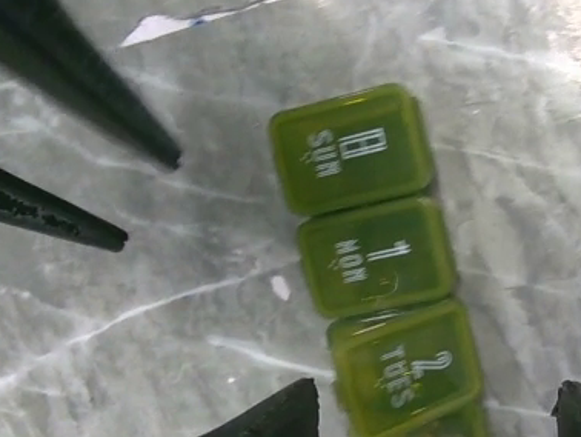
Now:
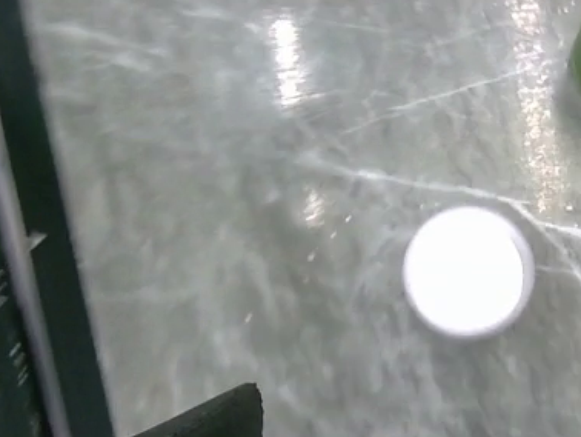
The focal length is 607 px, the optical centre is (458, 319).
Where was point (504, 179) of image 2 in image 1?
out of view
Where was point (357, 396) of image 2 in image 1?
out of view
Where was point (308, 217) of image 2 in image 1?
out of view
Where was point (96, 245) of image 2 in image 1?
out of view
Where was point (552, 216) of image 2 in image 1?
out of view
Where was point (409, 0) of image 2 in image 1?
out of view
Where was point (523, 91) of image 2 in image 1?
out of view
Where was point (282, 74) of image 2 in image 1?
out of view
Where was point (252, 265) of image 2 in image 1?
out of view
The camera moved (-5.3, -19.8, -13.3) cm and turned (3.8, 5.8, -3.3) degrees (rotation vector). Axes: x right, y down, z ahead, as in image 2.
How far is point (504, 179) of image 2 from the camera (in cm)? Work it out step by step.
In image 1: out of view, so can't triangulate
Estimated depth ≈ 28.4 cm
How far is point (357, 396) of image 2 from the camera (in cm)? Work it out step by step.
In image 1: out of view, so can't triangulate
Estimated depth ≈ 30.2 cm
